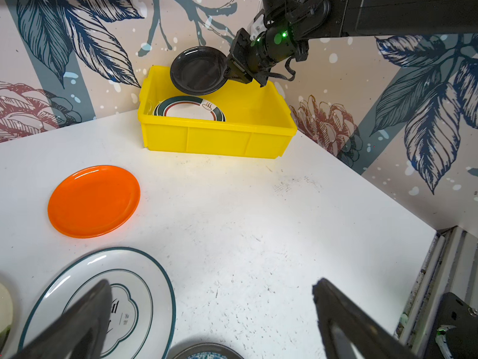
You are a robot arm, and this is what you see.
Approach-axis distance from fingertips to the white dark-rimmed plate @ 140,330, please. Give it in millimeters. 95
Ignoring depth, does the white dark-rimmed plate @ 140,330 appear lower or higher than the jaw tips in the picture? lower
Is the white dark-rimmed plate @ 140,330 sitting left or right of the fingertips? left
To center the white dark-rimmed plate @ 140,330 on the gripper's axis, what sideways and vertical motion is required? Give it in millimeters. 96 to the left and 217 down
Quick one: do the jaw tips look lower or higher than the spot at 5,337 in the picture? higher
